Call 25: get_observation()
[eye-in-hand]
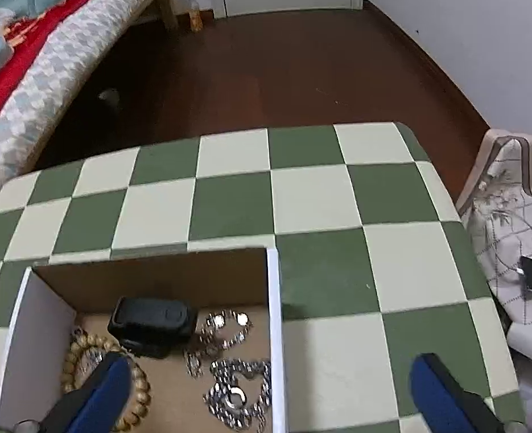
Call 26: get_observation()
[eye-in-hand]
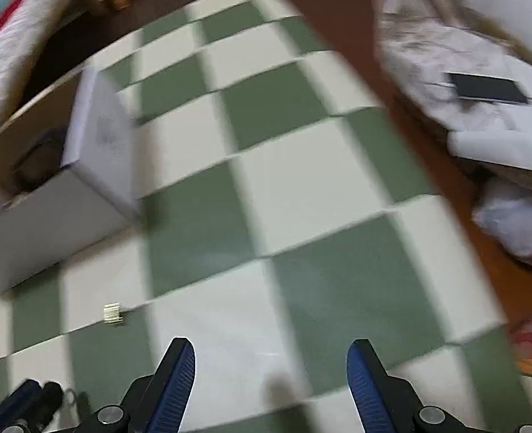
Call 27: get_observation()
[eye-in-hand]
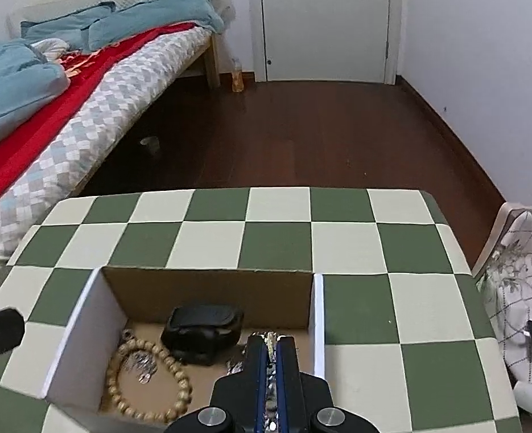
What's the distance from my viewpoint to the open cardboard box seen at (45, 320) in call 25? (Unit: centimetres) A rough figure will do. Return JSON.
{"value_cm": 22}
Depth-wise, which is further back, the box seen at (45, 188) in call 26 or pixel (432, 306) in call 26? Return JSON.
{"value": "box seen at (45, 188) in call 26"}
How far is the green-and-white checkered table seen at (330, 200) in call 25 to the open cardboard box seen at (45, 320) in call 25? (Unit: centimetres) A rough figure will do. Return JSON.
{"value_cm": 26}
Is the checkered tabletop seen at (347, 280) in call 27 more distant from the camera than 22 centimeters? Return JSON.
{"value": true}
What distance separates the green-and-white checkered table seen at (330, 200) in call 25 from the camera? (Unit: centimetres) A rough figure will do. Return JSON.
{"value_cm": 32}
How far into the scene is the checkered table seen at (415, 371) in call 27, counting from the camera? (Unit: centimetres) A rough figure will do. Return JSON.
{"value_cm": 25}
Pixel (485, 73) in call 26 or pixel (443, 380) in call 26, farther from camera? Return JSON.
{"value": "pixel (485, 73) in call 26"}
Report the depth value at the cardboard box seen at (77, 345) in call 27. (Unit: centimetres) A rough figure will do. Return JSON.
{"value_cm": 22}
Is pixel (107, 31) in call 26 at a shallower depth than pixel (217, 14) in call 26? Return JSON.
{"value": false}
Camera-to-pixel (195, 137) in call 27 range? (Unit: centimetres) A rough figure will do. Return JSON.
{"value_cm": 161}
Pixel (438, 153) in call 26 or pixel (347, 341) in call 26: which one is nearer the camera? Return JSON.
{"value": "pixel (347, 341) in call 26"}
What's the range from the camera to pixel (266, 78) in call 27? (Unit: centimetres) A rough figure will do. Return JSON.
{"value_cm": 222}
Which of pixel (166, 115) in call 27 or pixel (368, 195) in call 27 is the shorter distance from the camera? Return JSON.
{"value": "pixel (368, 195) in call 27"}
